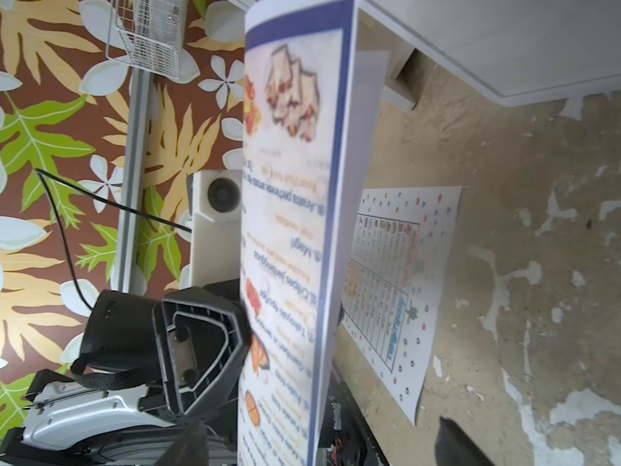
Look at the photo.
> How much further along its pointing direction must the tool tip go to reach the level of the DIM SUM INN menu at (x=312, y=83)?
roughly 0.030 m
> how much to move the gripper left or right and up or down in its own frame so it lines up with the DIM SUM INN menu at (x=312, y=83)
left by 0.002 m, up by 0.087 m
